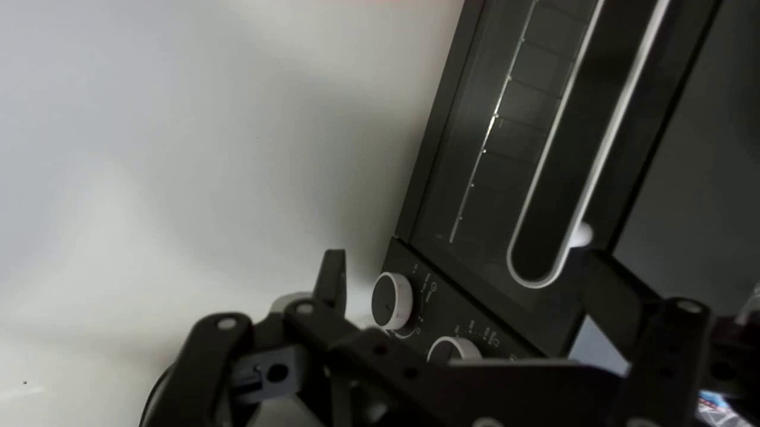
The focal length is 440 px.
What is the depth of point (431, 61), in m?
0.350
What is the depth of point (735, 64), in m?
0.182
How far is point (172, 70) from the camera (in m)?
0.301
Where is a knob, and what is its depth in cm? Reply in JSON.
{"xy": [392, 294], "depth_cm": 32.1}
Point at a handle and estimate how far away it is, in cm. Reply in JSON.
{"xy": [624, 27], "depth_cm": 16.6}
